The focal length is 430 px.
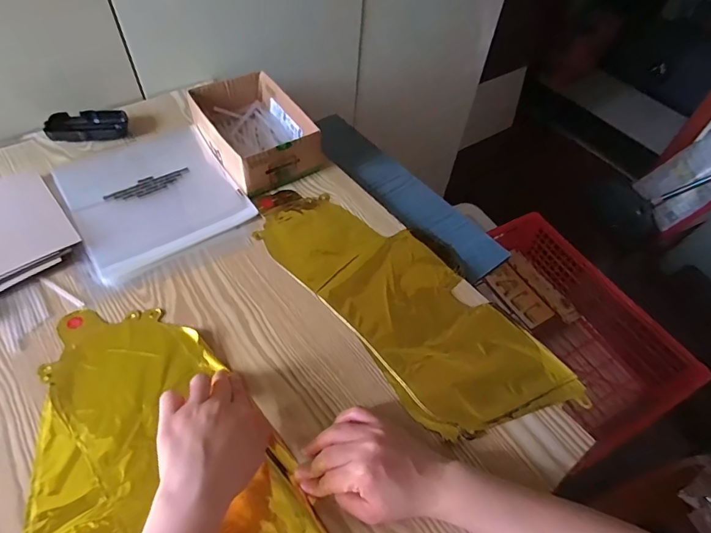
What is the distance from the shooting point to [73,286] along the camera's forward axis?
0.508 meters

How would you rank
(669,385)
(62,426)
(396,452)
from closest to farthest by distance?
(396,452), (62,426), (669,385)

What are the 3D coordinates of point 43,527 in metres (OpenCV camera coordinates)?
(-0.261, 0.219, 0.364)

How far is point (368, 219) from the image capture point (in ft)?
1.977

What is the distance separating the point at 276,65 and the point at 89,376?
2.563 feet

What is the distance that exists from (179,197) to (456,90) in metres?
1.154

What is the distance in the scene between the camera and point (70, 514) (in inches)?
14.61

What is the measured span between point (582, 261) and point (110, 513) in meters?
0.937

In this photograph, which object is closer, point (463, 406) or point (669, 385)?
point (463, 406)

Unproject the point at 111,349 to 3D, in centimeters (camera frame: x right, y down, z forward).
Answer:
(-26.1, 8.8, 46.4)

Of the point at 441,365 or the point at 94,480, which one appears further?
the point at 441,365

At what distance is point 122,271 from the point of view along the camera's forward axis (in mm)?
523

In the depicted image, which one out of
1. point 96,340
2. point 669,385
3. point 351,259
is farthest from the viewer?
point 669,385

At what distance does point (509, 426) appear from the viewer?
44.2 centimetres

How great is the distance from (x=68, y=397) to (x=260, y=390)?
18.6 cm

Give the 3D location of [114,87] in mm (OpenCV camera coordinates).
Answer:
(-404, -301, 729)

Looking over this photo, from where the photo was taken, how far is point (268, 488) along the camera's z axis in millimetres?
396

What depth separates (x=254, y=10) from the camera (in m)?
0.890

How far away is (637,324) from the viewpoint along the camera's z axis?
2.913ft

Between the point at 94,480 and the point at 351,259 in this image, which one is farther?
the point at 351,259

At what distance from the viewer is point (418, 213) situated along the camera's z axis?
668mm

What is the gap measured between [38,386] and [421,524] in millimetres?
393

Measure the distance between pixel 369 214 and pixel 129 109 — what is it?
46.5 cm
